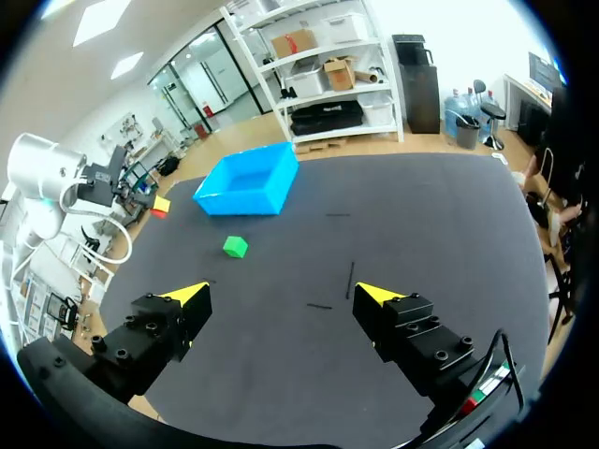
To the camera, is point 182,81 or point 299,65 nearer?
point 299,65

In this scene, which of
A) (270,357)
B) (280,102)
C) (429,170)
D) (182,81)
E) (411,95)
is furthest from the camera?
(182,81)

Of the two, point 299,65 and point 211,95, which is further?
point 211,95

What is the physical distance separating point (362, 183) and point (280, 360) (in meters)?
0.344

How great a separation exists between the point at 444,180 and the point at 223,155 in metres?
2.907

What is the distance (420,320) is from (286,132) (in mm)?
2048

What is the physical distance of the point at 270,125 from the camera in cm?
285.3

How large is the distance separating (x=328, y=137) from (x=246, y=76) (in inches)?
99.85

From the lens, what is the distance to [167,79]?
3.183m

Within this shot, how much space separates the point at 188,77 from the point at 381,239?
4.828 metres

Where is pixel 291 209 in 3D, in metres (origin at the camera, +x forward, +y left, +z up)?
(0.403, -0.005, 0.019)

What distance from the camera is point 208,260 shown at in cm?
40.0

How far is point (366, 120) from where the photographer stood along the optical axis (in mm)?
1611

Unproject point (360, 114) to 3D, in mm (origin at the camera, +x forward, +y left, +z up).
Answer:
(1571, -663, 961)

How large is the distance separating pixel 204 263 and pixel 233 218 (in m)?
0.127

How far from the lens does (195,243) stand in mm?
456

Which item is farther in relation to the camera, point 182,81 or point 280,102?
point 182,81

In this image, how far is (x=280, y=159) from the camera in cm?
40.2

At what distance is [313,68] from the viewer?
50.33 inches

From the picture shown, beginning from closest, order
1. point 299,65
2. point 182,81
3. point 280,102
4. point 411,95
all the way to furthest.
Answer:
point 411,95, point 299,65, point 280,102, point 182,81

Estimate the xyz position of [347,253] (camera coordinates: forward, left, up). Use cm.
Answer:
(29.3, -9.0, -5.4)

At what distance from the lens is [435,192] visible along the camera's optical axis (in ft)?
0.946

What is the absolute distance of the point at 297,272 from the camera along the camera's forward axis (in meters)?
0.305
